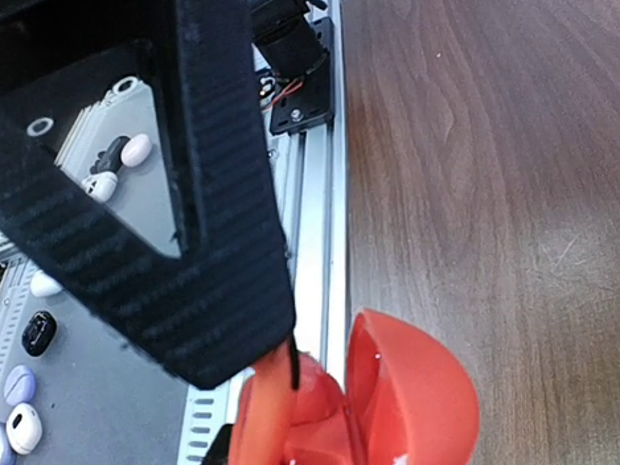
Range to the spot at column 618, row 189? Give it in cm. 25.1 cm
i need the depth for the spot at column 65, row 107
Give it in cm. 7.9 cm
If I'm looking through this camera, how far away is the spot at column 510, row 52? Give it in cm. 36.0 cm
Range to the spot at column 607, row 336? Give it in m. 0.213 m
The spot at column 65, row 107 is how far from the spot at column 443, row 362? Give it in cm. 8.6 cm
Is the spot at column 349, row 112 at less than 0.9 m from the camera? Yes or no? Yes
